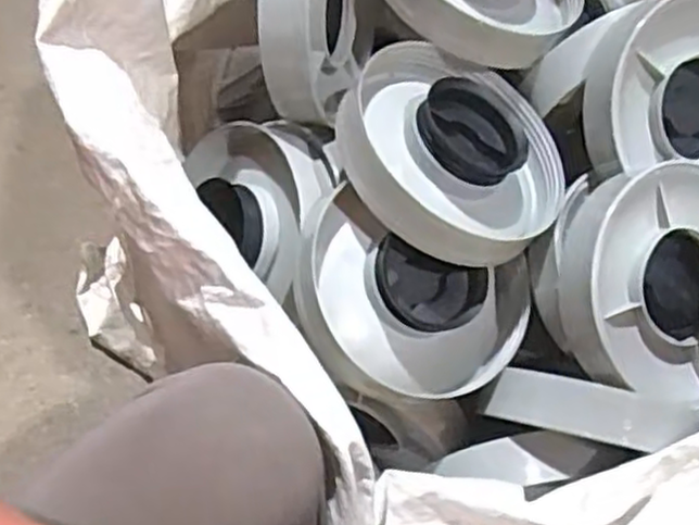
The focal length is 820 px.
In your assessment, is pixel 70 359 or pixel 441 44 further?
pixel 70 359

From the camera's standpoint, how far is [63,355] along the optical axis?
2.986 feet

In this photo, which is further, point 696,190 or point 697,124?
point 697,124

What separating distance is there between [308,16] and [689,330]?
321 millimetres

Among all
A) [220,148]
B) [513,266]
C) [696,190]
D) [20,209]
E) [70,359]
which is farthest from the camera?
[20,209]

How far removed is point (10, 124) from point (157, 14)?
0.74 meters

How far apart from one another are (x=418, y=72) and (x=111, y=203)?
246 mm

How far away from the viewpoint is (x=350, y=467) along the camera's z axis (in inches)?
15.92

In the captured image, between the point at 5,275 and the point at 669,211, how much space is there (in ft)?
2.50

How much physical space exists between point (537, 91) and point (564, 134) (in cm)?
11.0

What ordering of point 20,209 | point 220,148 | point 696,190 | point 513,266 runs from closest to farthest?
point 696,190 → point 513,266 → point 220,148 → point 20,209

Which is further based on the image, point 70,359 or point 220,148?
point 70,359

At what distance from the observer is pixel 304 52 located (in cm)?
55.9

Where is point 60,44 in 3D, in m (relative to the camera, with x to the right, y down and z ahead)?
(-0.143, -0.109, 0.431)

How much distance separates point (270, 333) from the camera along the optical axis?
41.1 cm

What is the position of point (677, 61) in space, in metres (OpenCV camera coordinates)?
(0.218, -0.133, 0.538)

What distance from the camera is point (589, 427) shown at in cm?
49.1

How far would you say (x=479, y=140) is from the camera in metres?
0.54

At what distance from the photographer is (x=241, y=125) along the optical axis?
0.61 m

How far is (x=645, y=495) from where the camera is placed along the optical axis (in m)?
0.48

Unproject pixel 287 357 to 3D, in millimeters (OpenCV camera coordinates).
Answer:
(-30, 47, 410)

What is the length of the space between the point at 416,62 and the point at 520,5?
0.10 m

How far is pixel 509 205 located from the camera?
0.53m
